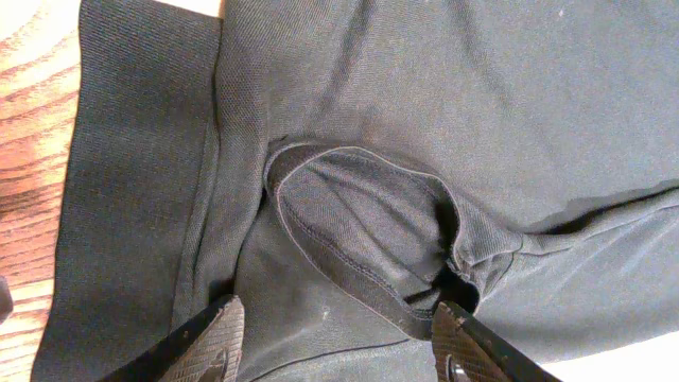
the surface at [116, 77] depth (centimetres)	14.3
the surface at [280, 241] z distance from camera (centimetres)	17.9
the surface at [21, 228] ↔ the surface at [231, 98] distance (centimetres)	10.6
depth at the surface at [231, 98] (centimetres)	15.6
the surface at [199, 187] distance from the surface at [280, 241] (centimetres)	4.8
